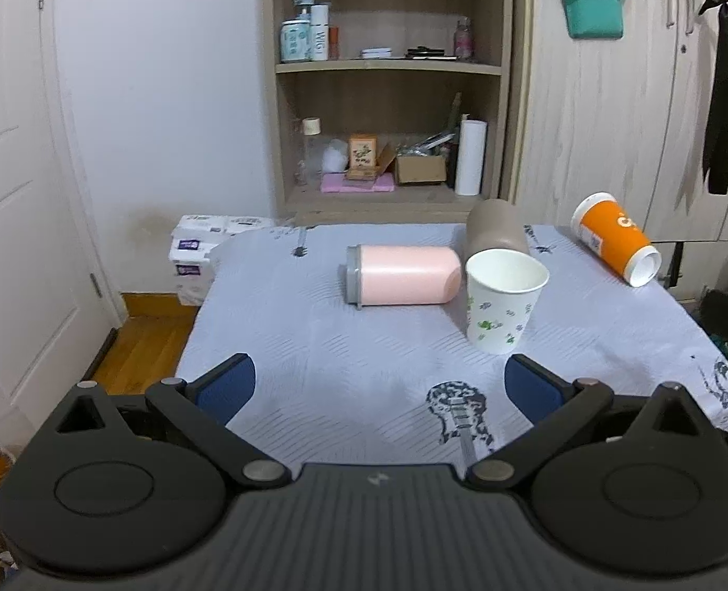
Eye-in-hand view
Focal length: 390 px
The depth of the spot at (265, 31) is 620 mm.
Of the two, the tabletop at (292, 361) and the spot at (214, 448), the one nearest the camera is the spot at (214, 448).
By my estimate, the spot at (80, 147) is 1032 mm from the camera.
Between the upright floral paper cup at (504, 299) and the tipped orange cup at (614, 236), the greater distance from the camera belongs to the tipped orange cup.
The distance separating the upright floral paper cup at (504, 299) and the spot at (231, 178) is roughly 1065 mm.
The distance from the camera to the spot at (499, 439) is 272 mm.
Straight-line distance, the tabletop at (292, 361) to the spot at (499, 439): 189 mm.
Looking through the camera, the spot at (459, 231) is about 544 mm away.
